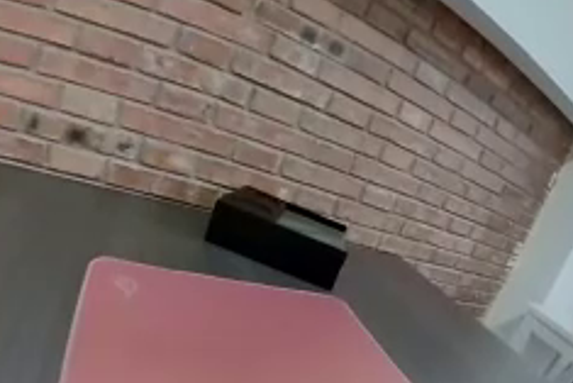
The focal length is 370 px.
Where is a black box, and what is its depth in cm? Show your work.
Pixel: (296, 240)
Edge pixels: (213, 208), (344, 260)
Span in the image = sqrt((344 - 213)**2 + (260 - 208)**2) = 141 px
Actual span ~ 24.7 cm
Depth = focal length * actual span / span in the image = 370 * 24.7 / 141 = 64.8 cm
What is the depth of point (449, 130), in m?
0.988
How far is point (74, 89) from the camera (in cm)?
58.9
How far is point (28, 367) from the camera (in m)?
0.246
